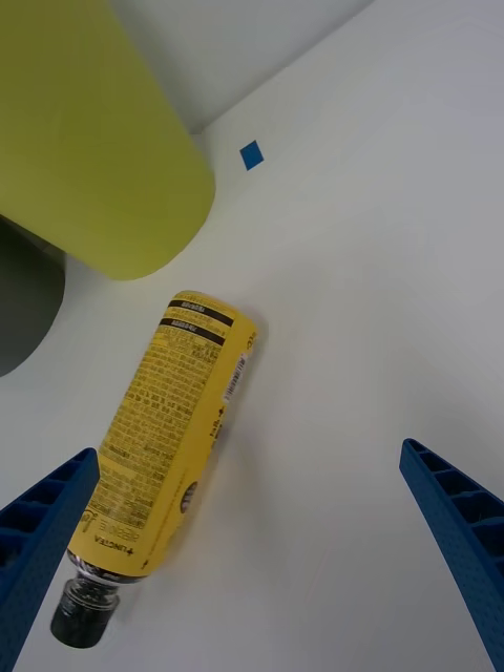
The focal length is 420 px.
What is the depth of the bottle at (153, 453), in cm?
22.9
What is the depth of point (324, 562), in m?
0.214
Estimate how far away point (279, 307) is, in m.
0.304
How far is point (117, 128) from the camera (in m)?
0.297
